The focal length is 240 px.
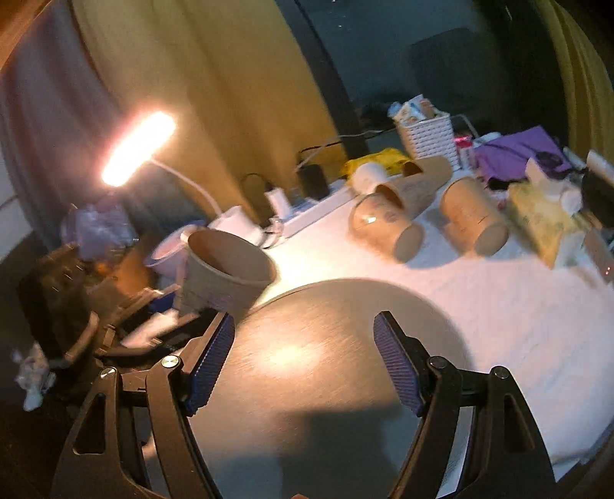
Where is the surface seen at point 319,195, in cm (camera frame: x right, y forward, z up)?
(3.2, 47.0, 11.3)

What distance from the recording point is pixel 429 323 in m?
0.20

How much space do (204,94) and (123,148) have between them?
19.5 cm

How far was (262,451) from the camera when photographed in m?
0.16

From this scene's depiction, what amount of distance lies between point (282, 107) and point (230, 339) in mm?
422

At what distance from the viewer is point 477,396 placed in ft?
0.18

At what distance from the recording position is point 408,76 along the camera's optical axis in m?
0.50

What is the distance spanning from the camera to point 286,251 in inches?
16.83

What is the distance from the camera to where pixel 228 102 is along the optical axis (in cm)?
38.1

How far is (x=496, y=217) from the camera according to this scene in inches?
7.46

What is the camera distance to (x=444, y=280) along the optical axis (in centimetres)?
23.1

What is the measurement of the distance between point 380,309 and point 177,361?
0.22 m

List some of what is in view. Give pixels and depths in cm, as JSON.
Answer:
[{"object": "white textured cloth", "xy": [499, 326], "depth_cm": 15.7}, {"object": "bright desk lamp", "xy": [138, 146], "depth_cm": 27.4}, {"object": "round grey mat", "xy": [330, 384], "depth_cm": 19.8}]

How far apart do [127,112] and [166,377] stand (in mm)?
516

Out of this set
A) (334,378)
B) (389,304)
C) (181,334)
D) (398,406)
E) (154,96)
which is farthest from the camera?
(154,96)

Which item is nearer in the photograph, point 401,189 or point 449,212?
point 449,212

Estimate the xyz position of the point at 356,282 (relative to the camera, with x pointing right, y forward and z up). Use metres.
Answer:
(0.066, 0.291, -0.039)

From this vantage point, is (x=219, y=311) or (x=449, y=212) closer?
(x=219, y=311)
